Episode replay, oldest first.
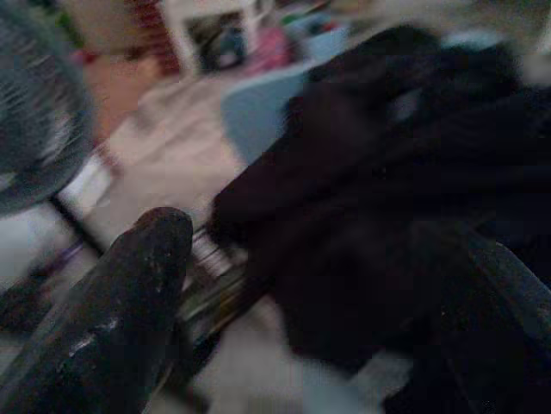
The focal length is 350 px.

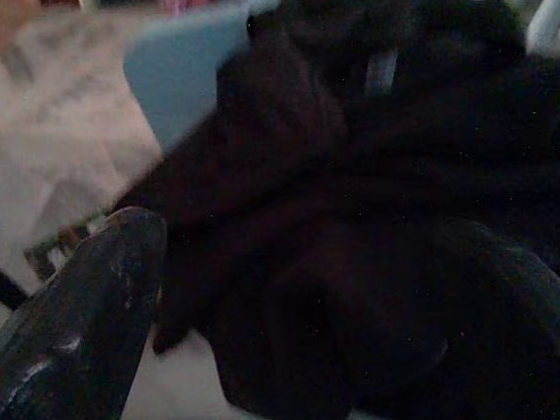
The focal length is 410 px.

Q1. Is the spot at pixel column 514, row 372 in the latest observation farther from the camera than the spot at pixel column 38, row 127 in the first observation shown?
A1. No

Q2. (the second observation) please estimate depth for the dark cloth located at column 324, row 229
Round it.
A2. 20 centimeters

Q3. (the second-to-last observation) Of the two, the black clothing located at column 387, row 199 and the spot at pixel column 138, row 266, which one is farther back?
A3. The black clothing located at column 387, row 199

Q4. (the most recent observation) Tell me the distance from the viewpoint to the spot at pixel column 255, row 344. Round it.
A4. 21 centimeters

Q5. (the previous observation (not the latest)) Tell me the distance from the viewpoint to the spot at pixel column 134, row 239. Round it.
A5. 8 centimeters

